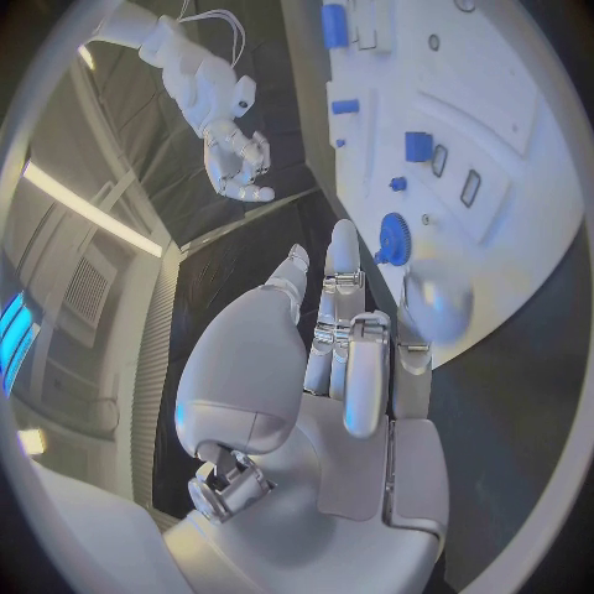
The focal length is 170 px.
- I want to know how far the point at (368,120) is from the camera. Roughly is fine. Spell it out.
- One hundred seventy-two millimetres
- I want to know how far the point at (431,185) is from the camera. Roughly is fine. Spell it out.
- One hundred nineteen millimetres
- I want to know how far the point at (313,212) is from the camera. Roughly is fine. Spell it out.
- One thousand fifty-nine millimetres
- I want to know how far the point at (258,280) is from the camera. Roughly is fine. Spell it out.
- Nine hundred twelve millimetres
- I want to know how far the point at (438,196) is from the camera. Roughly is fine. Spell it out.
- One hundred fourteen millimetres
